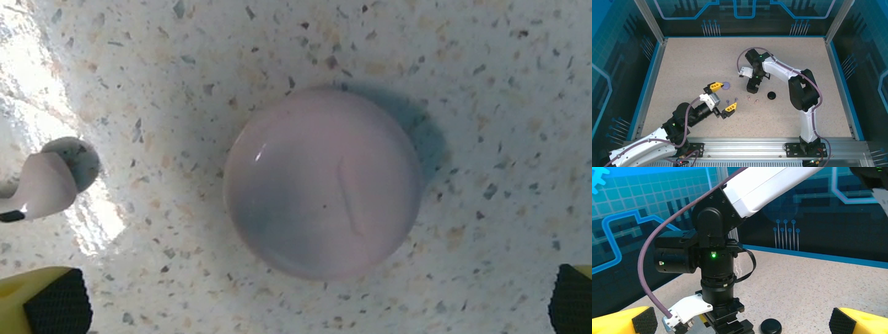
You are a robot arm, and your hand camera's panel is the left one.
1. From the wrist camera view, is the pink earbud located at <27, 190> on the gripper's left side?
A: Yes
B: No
A
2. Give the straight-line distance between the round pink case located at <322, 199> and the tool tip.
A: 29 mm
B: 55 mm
A
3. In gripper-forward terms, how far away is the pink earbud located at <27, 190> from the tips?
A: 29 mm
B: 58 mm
A
